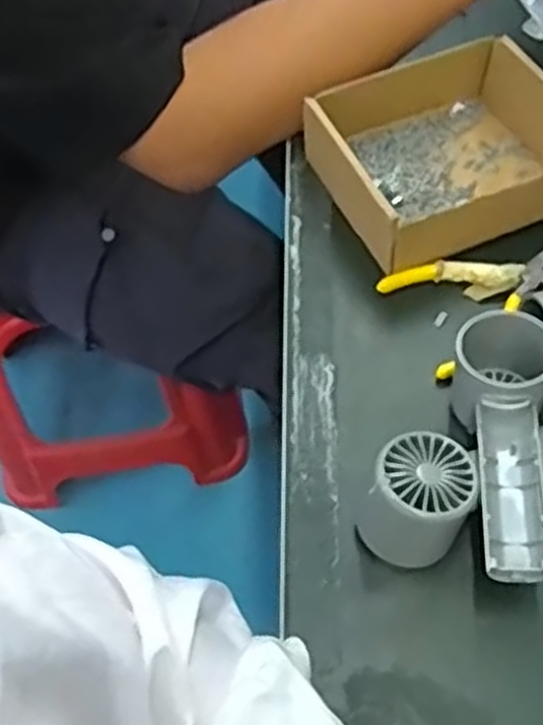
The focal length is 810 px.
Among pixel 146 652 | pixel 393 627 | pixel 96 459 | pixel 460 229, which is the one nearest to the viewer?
pixel 146 652

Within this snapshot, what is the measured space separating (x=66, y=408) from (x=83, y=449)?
0.784 feet

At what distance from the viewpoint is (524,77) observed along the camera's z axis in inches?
23.69

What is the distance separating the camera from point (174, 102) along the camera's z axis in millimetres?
605

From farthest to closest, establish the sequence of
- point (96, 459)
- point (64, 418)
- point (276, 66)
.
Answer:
point (64, 418) → point (96, 459) → point (276, 66)

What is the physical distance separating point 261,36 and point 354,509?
1.178 feet

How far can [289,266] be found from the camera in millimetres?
572

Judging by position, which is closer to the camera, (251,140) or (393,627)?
(393,627)

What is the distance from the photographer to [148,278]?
28.54 inches

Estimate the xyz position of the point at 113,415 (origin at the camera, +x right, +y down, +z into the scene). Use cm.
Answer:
(-27.9, 9.9, 148.7)

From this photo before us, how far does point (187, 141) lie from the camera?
0.622 metres

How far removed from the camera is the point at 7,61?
656mm

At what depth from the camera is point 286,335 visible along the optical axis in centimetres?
53.9

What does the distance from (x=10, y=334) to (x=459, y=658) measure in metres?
0.813

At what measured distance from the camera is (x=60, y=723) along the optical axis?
211 mm

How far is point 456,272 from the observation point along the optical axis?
54.6 centimetres

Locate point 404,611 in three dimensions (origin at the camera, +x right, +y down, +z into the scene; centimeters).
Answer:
(7.2, 13.5, 42.5)

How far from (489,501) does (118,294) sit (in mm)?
467

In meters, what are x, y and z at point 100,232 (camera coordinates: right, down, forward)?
(-0.158, -0.120, 0.809)

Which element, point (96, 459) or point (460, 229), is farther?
point (96, 459)

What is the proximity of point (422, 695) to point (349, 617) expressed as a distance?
56mm

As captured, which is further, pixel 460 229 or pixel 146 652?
pixel 460 229

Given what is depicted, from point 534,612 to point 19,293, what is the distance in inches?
25.75
